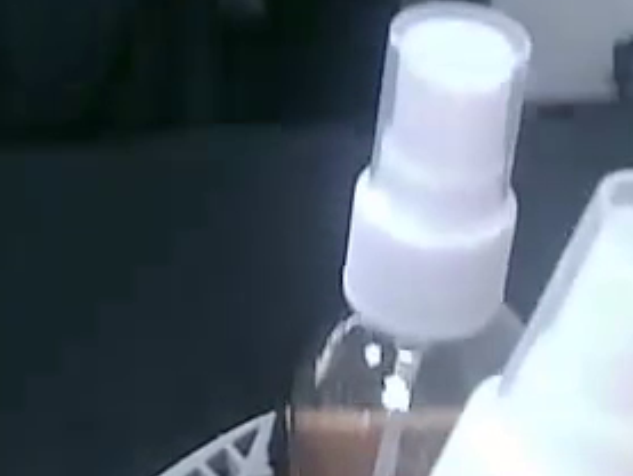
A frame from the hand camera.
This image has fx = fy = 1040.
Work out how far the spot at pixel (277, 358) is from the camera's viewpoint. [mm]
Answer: Depth: 314 mm.
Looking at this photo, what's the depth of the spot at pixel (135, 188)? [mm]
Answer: Roughly 394 mm.
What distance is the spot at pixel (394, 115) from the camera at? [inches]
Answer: Its depth is about 5.2 in.
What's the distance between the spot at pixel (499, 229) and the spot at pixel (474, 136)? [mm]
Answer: I get 15 mm.
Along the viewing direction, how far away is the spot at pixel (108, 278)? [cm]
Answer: Looks like 34.9 cm.
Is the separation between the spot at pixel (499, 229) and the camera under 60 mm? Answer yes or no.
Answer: No.
